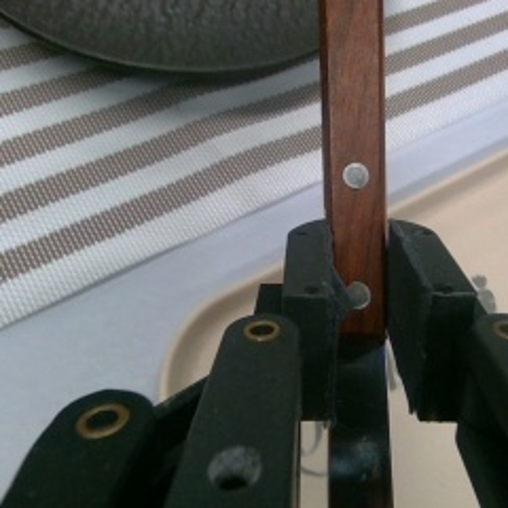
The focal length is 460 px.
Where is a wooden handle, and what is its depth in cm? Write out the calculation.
Location: (350, 128)
Endpoints: (324, 169), (383, 168)
Size in the image = √((383 - 324)² + (169 - 168)²) = 59 px
Physical size ≈ 1.3 cm
Distance from the camera = focal length · physical size / size in the image = 460 · 1.3 / 59 = 10.1 cm
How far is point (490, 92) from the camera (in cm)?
23.4
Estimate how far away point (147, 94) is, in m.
0.196
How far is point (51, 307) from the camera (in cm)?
15.5
